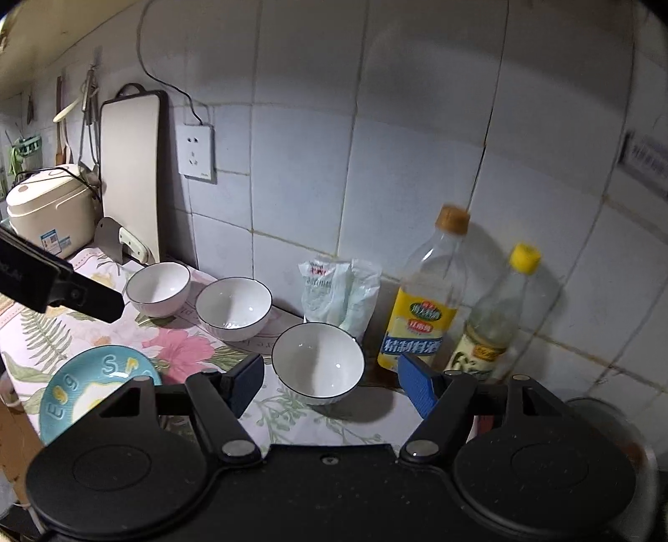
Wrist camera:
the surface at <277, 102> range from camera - 35.0 cm
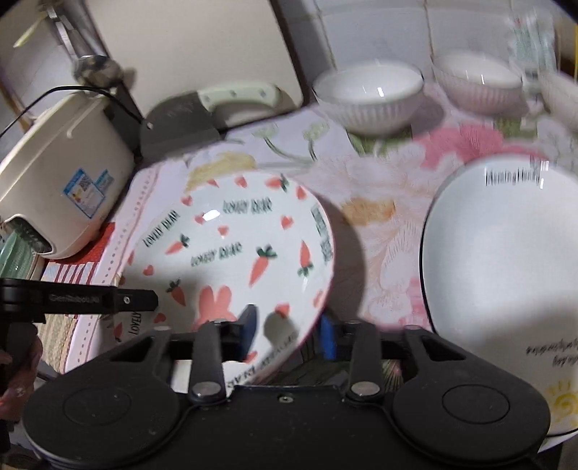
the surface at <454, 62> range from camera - 23.5 cm
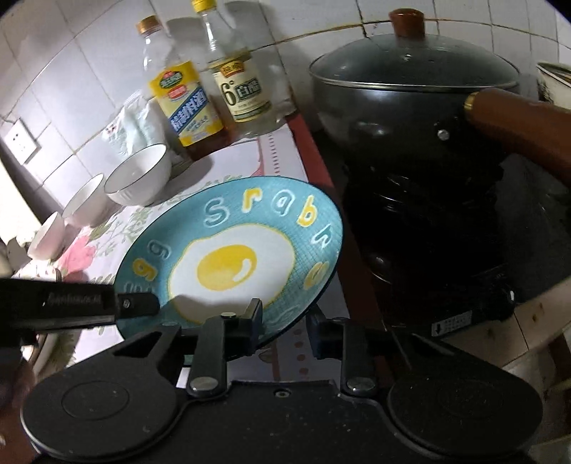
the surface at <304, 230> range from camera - 20.3 cm
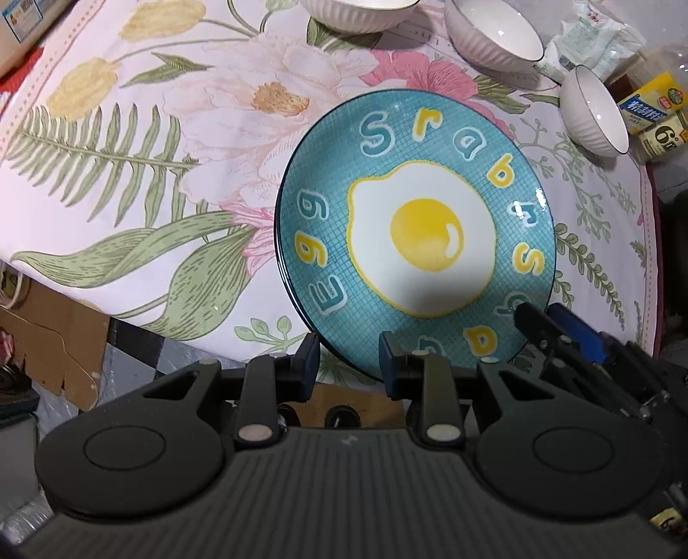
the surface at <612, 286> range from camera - 28.5 cm
